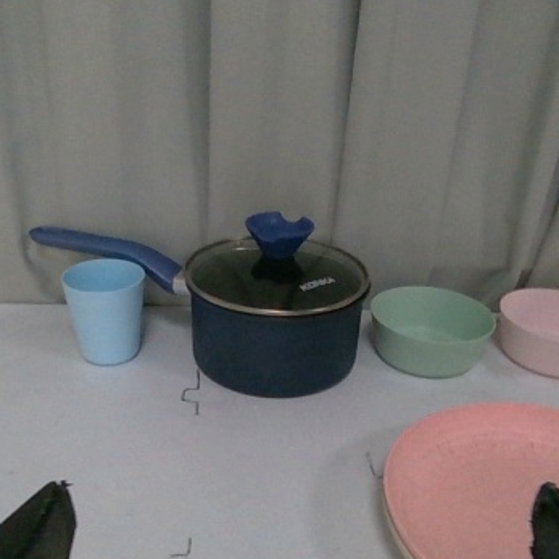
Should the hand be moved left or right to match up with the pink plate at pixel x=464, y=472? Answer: Right
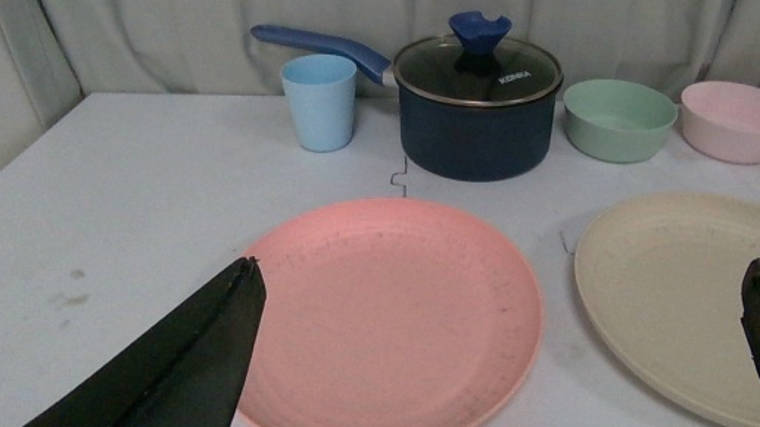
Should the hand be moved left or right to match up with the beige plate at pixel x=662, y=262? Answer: Right
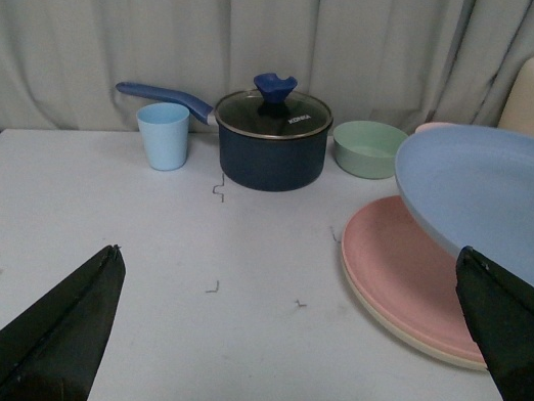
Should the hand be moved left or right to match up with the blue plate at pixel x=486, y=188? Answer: Right
